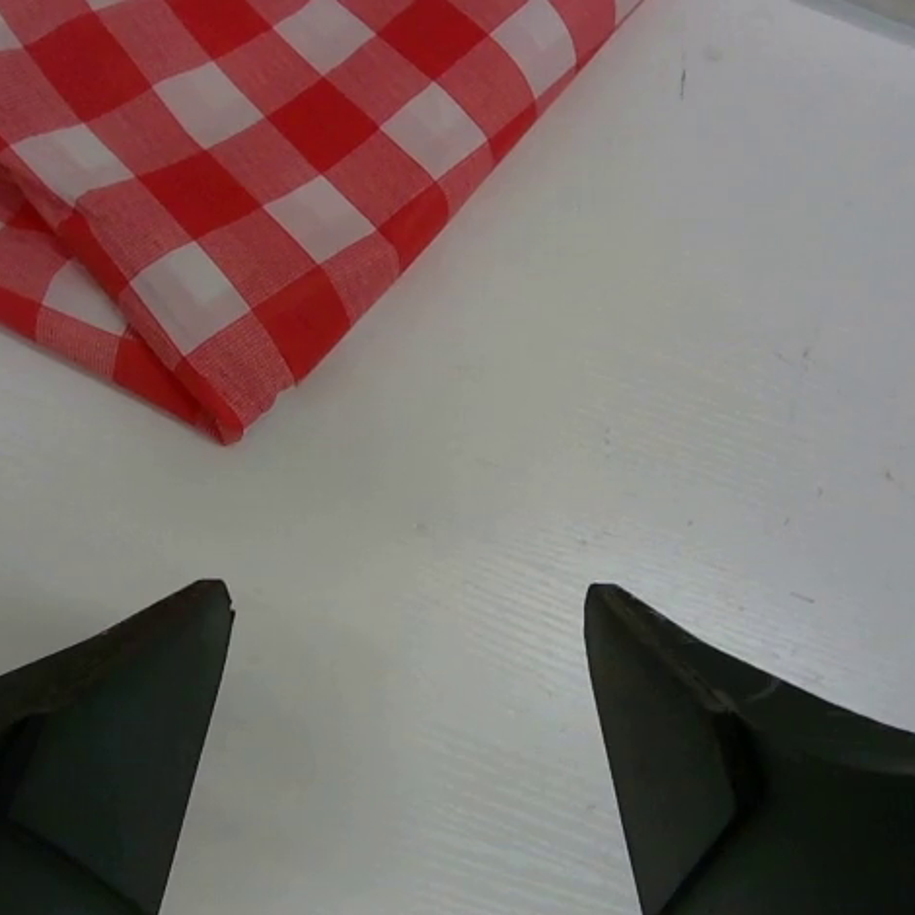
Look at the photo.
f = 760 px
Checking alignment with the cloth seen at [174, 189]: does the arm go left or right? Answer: left
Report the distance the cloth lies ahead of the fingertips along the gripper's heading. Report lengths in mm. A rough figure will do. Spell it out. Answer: one hundred fifty-seven millimetres
